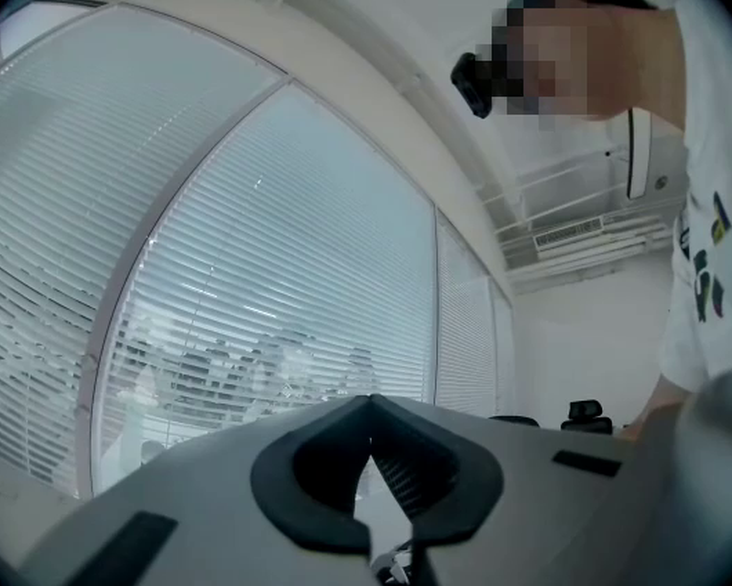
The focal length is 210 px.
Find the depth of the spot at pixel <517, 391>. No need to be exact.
2.1 m
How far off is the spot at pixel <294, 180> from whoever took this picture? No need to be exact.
0.6 m
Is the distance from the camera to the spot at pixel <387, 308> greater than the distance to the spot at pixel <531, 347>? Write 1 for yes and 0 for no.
0
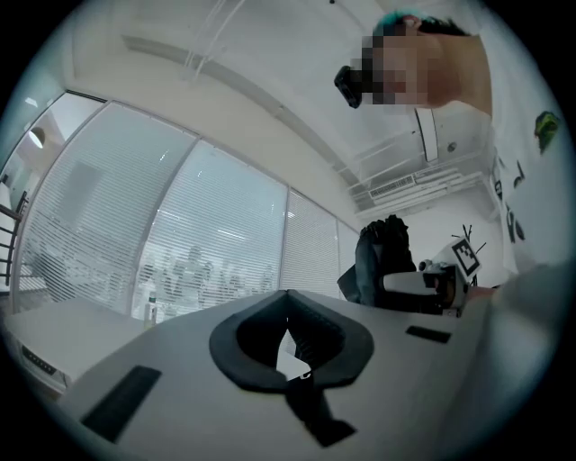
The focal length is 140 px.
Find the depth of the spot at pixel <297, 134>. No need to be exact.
2.2 m
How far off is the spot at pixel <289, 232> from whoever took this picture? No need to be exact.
1.4 m
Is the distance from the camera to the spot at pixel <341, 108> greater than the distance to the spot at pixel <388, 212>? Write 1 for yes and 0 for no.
0
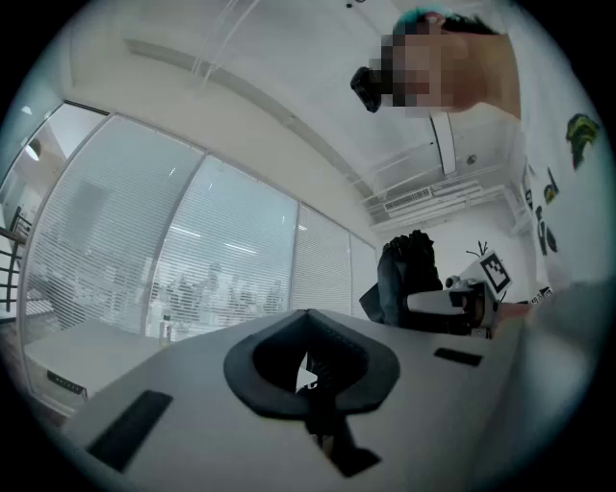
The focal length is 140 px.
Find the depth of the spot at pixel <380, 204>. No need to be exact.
3.1 m
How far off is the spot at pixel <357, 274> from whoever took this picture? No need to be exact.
2.2 m
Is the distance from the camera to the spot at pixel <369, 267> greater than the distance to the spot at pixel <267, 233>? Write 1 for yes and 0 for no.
1
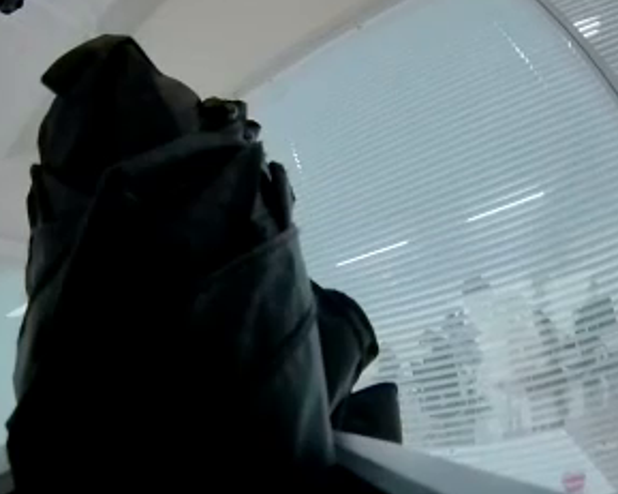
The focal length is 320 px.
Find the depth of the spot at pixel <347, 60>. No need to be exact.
1.1 m
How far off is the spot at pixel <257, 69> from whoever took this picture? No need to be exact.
1.3 m
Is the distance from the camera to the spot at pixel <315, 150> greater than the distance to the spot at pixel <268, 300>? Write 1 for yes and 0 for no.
1
